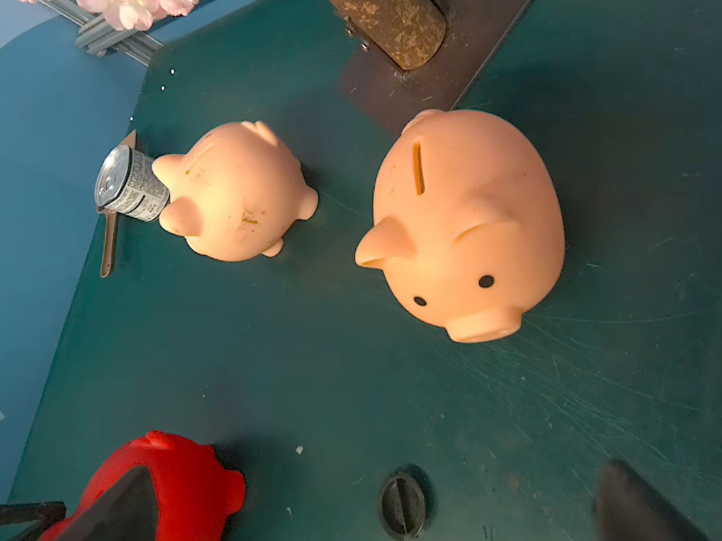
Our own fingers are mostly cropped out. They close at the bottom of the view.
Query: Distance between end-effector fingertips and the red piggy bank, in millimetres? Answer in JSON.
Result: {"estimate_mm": 308}
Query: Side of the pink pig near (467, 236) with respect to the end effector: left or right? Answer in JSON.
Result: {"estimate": "right"}
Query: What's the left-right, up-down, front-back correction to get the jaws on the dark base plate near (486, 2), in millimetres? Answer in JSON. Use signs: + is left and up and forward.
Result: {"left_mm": -96, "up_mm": 64, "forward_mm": 363}
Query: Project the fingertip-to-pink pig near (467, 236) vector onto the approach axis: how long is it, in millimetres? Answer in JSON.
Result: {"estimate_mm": 138}
